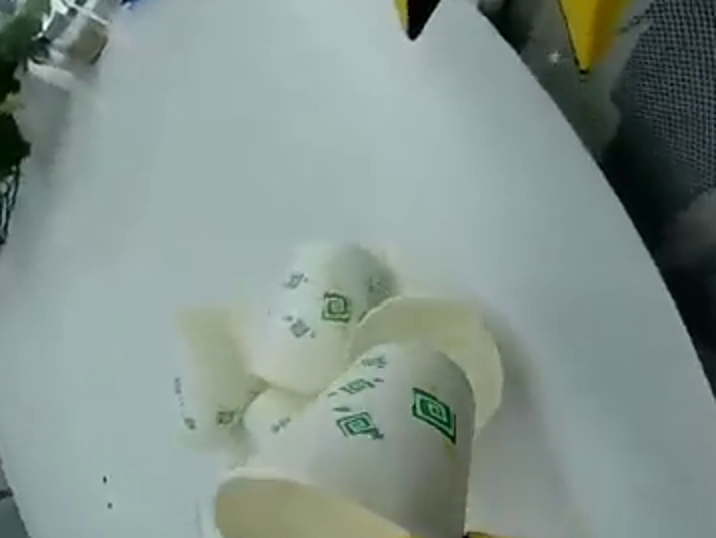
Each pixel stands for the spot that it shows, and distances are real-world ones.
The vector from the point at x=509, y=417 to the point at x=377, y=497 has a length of 186 millimeters.
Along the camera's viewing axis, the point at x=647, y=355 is 204 millimeters out.
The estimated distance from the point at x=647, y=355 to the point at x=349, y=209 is 218 millimeters.
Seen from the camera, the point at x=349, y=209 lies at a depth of 297 millimeters.
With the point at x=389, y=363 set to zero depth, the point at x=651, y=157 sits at 101 millimeters.
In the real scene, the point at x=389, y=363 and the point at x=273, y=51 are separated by 335 millimeters, point to point.
